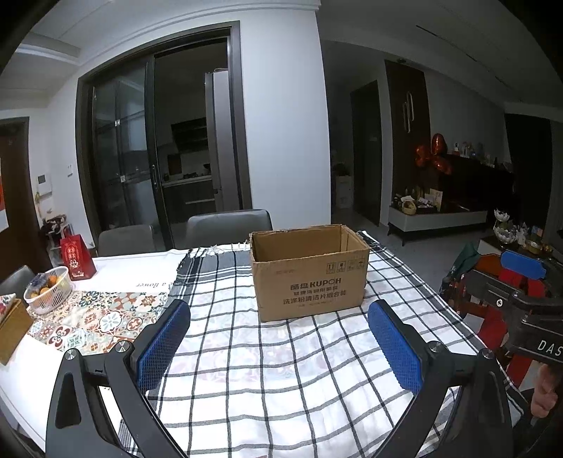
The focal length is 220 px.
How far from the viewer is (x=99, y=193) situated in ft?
4.719

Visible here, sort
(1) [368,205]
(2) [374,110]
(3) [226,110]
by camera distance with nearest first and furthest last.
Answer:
1. (3) [226,110]
2. (2) [374,110]
3. (1) [368,205]

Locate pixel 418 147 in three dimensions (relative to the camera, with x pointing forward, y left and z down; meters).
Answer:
(2.102, -1.732, -1.142)

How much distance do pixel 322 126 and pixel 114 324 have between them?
158.4cm

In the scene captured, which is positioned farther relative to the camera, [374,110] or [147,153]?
[374,110]

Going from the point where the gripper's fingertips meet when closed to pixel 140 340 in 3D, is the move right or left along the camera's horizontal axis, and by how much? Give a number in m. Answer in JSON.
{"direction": "left", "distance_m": 0.058}

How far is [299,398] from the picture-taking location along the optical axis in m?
0.268

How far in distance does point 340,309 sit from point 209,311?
302mm

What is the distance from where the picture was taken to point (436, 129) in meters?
2.065

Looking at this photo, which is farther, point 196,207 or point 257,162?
point 196,207

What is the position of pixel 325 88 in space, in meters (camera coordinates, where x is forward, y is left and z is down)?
(1.257, -0.333, -1.084)

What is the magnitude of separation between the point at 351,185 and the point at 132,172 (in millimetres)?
3265

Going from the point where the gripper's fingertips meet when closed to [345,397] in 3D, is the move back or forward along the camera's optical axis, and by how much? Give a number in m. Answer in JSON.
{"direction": "forward", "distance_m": 0.128}

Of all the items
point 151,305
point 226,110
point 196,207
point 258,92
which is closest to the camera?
point 151,305

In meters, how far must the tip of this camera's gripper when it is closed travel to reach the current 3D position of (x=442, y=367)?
0.100

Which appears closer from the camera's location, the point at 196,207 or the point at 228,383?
the point at 228,383

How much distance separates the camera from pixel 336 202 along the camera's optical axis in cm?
362.7

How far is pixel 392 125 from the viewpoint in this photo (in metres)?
2.068

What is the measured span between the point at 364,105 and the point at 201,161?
2.849 m

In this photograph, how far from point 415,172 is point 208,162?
323.9 centimetres

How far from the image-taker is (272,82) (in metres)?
1.214

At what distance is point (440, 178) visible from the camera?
221.7 centimetres

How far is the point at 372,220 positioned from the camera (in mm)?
3010

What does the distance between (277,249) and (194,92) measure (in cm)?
362.2

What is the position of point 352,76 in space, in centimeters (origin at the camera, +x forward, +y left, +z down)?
(255.3, -115.7, -257.1)

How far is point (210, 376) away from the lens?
0.309m

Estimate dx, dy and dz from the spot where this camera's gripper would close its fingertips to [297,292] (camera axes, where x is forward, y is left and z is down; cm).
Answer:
(28.0, -3.6, 6.8)
